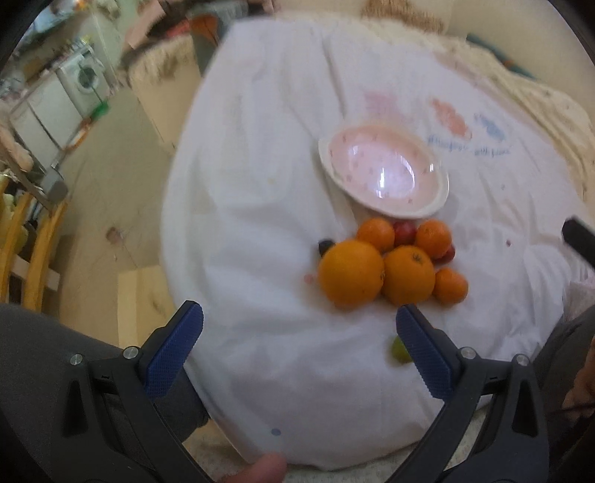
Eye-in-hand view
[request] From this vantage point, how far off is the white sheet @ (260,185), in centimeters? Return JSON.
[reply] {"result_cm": 26}
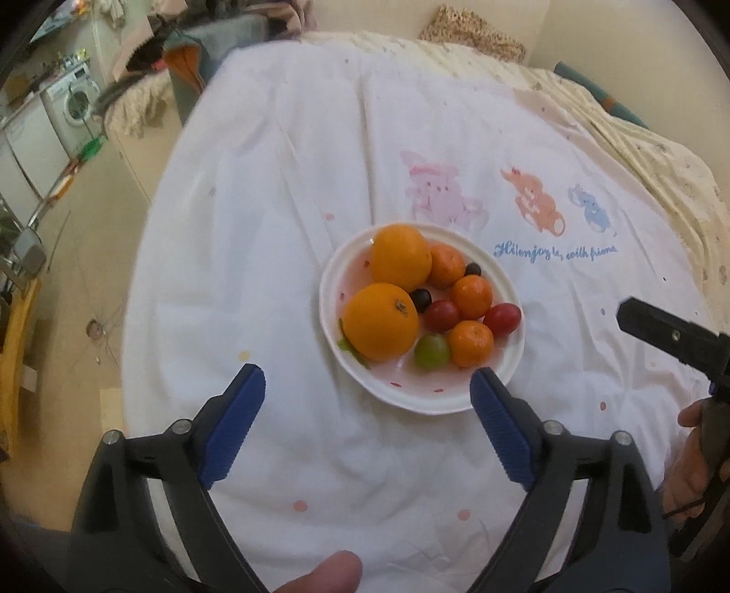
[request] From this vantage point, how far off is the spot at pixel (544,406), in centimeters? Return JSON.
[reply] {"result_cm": 22}
